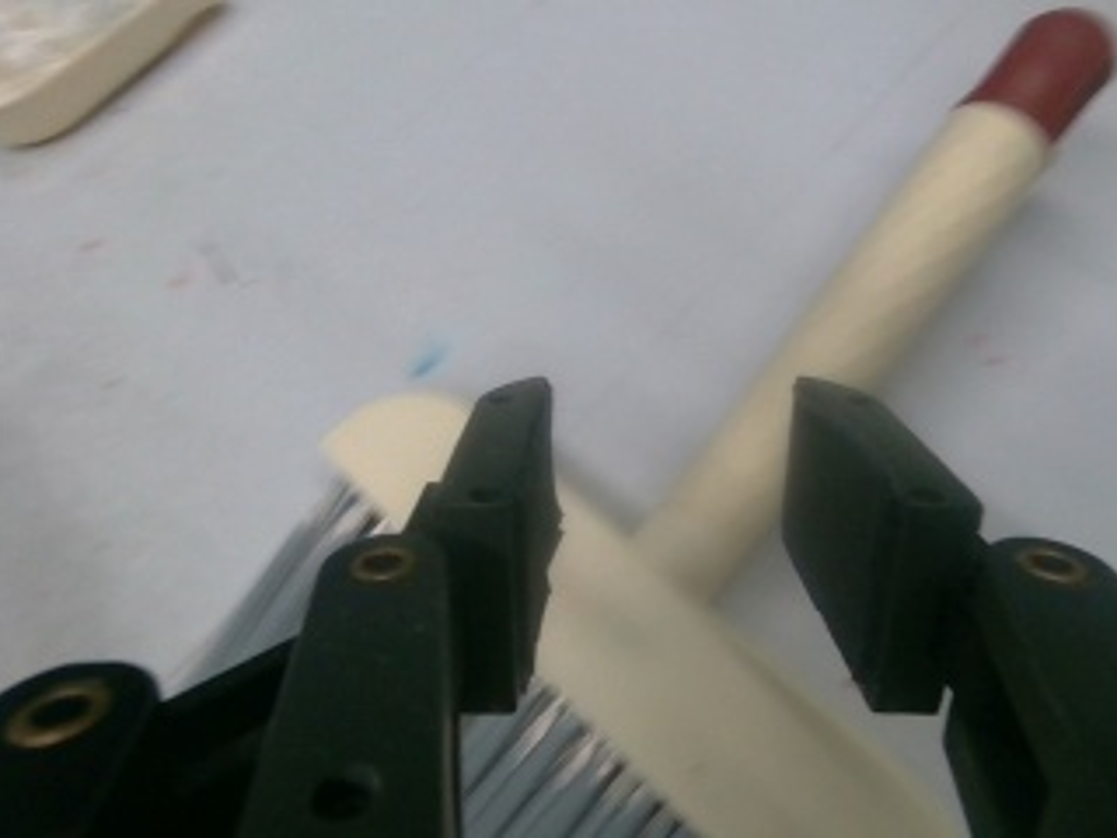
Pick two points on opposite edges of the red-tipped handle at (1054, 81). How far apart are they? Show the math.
Physical size ~ 2.1 cm
Endpoints: (1010, 46), (1084, 105)
Size in pixels = sqrt((1084 - 1010)**2 + (105 - 46)**2) = 95 px
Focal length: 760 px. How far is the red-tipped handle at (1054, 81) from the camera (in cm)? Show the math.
Distance = focal length * physical size / size in pixels = 760 * 2.1 / 95 = 16.8 cm
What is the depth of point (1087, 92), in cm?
16.7
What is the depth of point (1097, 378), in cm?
16.7
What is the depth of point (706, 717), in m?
0.131
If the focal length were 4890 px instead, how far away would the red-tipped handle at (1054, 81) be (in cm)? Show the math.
Distance = focal length * physical size / size in pixels = 4890 * 2.1 / 95 = 108.1 cm
